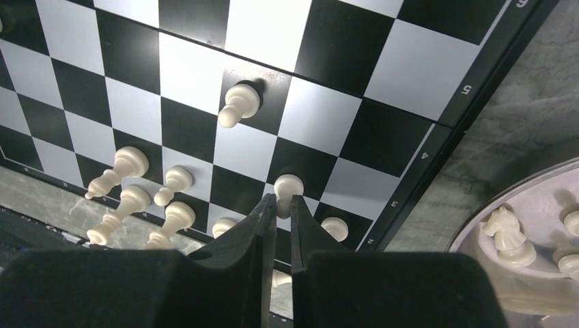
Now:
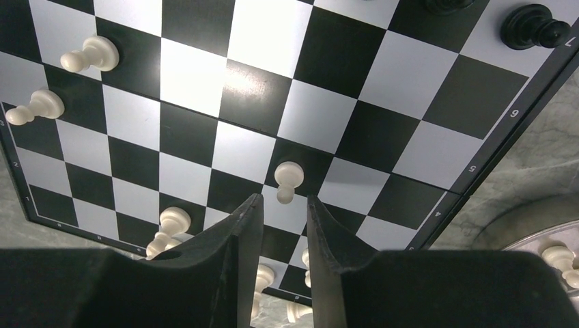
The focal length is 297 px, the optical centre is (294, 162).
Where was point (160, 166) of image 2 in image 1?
[108, 95]
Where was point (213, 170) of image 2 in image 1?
[163, 99]
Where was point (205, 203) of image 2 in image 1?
[160, 142]
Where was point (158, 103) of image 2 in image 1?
[93, 11]
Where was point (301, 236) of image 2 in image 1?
[266, 183]
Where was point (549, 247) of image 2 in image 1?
[574, 211]
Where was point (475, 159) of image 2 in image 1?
[470, 75]
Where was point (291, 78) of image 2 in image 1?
out of view
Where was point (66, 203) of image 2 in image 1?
[27, 143]
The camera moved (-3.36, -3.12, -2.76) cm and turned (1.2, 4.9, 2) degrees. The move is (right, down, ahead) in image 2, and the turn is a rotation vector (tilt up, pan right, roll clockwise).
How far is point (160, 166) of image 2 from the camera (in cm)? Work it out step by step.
Match in image 1: (108, 95)
Lens distortion: small
With the camera's turn undone = (108, 95) rotated by (-1.2, -4.9, -2) degrees = (69, 105)
Parallax in x = 69 - 160 = -91 px
Pixels from centre = 69 - 294 = -225 px
Depth = (focal length · move right - pixels from centre · move ahead) / parallax = (297 · (-3.36) - (-225) · (-2.76)) / (-91) = (-997.92 - 621) / (-91) = -1618.92 / (-91) = 17.8 cm
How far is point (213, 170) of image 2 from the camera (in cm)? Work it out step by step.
Match in image 1: (163, 99)
Lens distortion: small
With the camera's turn undone = (163, 99) rotated by (-1.2, -4.9, -2) degrees = (130, 108)
Parallax in x = 130 - 213 = -83 px
Pixels from centre = 130 - 294 = -164 px
Depth = (focal length · move right - pixels from centre · move ahead) / parallax = (297 · (-3.36) - (-164) · (-2.76)) / (-83) = (-997.92 - 452.64) / (-83) = -1450.56 / (-83) = 17.5 cm
